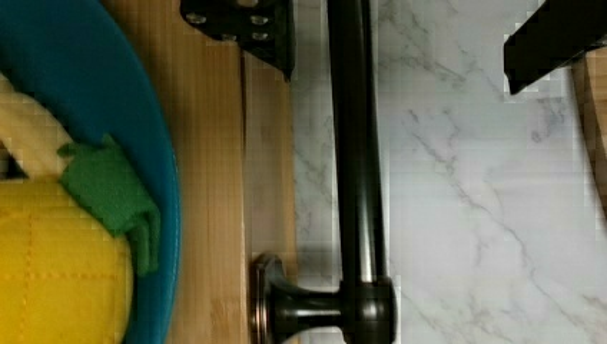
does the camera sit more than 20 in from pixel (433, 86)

no

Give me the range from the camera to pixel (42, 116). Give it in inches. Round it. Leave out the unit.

6

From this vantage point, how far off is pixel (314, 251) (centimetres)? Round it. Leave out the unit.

30

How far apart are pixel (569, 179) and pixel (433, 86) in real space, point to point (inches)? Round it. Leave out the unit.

4

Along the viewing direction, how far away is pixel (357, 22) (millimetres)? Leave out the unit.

216

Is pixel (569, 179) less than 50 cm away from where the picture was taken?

yes

